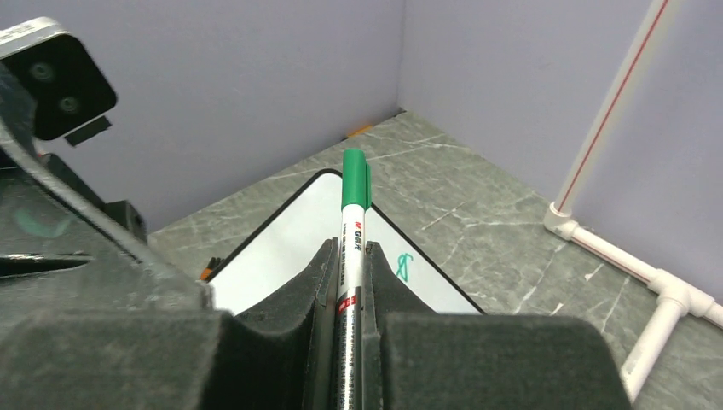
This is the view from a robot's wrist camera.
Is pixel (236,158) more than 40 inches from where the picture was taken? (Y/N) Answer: N
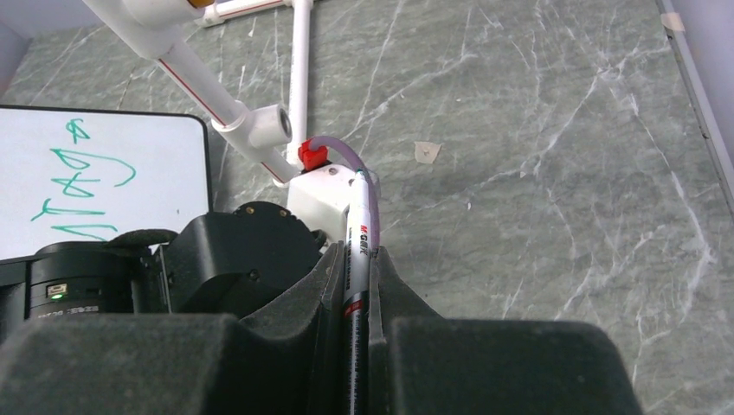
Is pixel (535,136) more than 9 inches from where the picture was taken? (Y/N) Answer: Y
